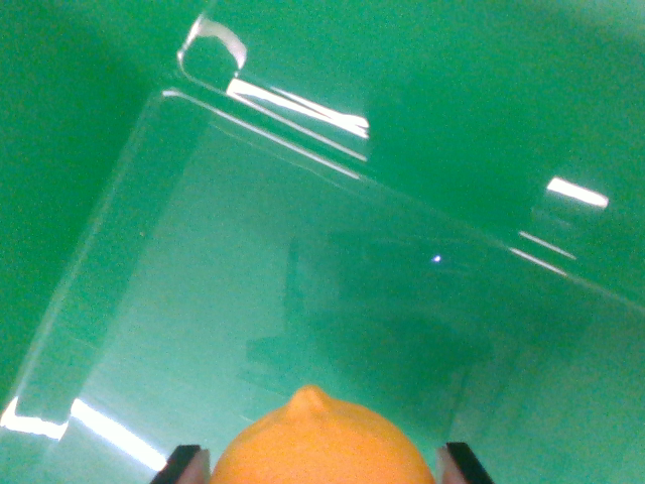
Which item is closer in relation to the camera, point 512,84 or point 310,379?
point 512,84

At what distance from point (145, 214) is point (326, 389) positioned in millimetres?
88

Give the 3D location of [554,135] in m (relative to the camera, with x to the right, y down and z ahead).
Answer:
(0.072, -0.036, 0.195)

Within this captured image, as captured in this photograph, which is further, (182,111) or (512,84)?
(182,111)

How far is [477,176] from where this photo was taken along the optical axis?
20.4 cm

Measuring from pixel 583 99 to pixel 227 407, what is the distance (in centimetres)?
15.4

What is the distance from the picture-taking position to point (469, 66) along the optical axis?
18.9 centimetres

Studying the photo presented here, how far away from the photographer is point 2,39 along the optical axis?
0.15m

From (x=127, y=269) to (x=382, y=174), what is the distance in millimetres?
96

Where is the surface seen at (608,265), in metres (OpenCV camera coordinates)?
(0.092, 0.006, 0.204)

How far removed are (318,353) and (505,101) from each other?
103mm

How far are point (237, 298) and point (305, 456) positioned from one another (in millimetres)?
105

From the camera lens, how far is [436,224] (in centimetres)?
21.0

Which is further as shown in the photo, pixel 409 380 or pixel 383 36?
pixel 409 380

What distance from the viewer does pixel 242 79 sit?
209 millimetres

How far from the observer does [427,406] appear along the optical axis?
0.692 feet

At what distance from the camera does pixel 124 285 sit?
219 mm

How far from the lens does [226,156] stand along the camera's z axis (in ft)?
0.71

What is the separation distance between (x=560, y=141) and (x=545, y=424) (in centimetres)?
9.3

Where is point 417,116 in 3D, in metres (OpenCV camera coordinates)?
(0.030, -0.043, 0.202)

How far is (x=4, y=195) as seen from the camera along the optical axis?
0.584 ft
